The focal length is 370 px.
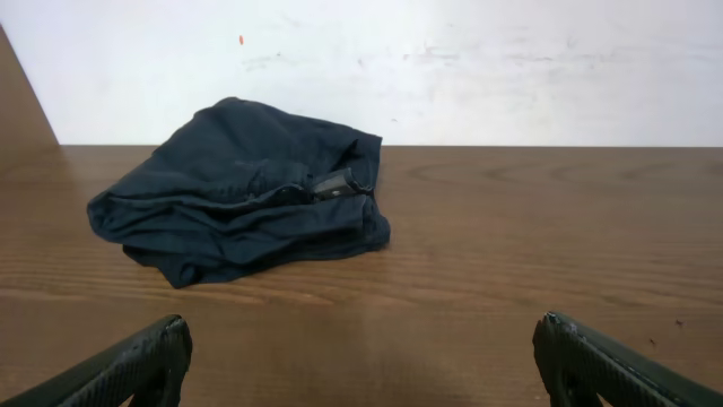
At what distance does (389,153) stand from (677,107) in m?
0.46

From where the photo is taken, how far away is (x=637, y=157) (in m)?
0.57

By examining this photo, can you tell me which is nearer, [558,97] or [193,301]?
[193,301]

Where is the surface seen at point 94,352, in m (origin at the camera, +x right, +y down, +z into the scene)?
(-0.210, 0.115, 0.281)

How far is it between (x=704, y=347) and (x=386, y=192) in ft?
1.10

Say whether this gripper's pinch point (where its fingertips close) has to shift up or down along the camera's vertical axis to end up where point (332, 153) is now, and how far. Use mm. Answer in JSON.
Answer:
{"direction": "up", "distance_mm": 96}

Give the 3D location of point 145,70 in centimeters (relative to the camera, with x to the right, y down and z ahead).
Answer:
(-34.3, -20.8, 56.7)

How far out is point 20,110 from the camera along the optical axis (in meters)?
0.57

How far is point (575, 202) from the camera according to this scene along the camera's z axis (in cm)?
46.3

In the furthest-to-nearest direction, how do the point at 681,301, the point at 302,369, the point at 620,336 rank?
1. the point at 681,301
2. the point at 620,336
3. the point at 302,369

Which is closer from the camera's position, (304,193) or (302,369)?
(302,369)

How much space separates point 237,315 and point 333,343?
0.290 ft

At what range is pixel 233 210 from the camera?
0.32 meters

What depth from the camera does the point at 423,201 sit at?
467mm

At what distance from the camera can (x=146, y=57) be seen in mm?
556

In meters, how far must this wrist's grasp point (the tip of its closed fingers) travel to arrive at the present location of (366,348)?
0.20

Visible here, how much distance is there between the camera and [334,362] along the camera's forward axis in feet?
0.90

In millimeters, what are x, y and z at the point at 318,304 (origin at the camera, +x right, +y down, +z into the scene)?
(-41, 89, 323)

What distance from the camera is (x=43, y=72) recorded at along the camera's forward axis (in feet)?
1.88

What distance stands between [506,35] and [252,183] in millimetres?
432

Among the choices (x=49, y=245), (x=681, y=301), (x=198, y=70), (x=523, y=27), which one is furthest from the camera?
(x=198, y=70)

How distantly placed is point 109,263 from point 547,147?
633 millimetres

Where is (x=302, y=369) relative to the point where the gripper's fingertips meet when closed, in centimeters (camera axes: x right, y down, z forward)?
(-4.5, 8.8, 17.4)

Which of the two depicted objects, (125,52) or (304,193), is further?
(125,52)

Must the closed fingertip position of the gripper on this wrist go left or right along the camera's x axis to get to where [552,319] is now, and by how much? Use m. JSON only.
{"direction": "right", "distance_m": 0.047}

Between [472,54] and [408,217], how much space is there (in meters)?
0.28

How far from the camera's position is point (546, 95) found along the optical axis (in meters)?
0.57
